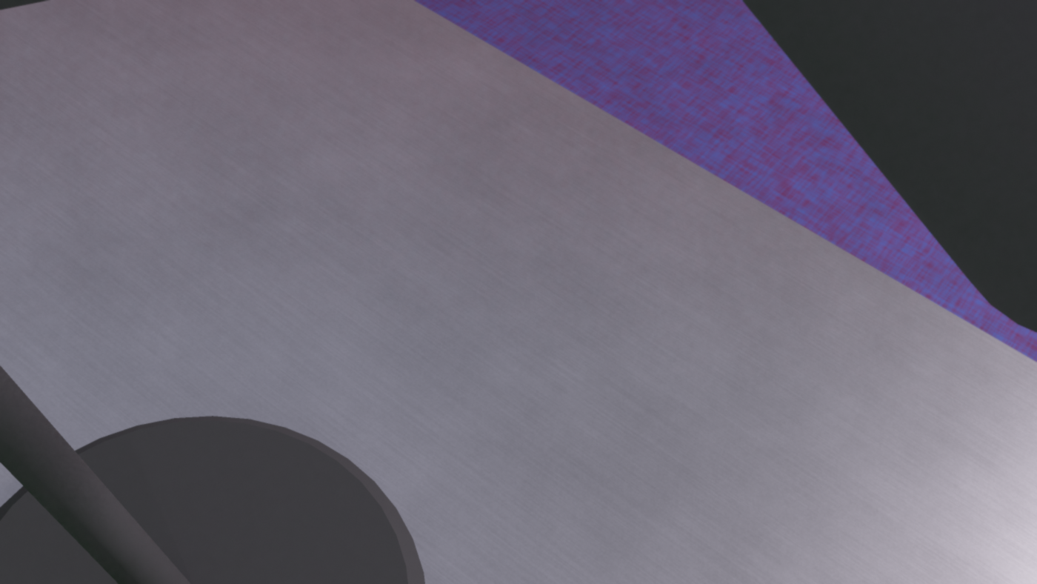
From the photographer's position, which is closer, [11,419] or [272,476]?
[11,419]

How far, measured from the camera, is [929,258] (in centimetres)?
163.9

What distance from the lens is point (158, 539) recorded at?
31.2 cm

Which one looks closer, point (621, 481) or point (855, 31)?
point (855, 31)

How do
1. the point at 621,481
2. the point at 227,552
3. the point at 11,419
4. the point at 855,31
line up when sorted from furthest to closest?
the point at 621,481 → the point at 227,552 → the point at 11,419 → the point at 855,31

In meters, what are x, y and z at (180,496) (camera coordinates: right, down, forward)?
(-0.089, 0.054, 0.321)

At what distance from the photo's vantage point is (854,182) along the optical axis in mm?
1720

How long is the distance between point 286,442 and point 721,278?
167mm

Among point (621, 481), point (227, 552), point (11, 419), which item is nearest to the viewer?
point (11, 419)

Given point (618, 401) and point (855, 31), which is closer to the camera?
point (855, 31)

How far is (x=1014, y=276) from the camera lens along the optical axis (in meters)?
0.188

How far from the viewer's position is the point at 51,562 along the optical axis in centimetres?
30.4

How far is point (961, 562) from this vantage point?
360 mm

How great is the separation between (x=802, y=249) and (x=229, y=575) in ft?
0.768

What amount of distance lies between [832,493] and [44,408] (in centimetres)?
23.4

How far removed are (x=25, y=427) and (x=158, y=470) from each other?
91 millimetres

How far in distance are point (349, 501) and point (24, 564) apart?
0.082 meters

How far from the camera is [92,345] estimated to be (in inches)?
14.60

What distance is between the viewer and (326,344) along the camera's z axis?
1.255 feet

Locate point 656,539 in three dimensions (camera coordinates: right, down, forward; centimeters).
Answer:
(4.0, 7.1, 35.2)

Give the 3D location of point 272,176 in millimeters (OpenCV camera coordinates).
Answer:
(-86, -41, 428)

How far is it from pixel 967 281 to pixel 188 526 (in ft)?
4.830

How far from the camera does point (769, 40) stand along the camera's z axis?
75.44 inches
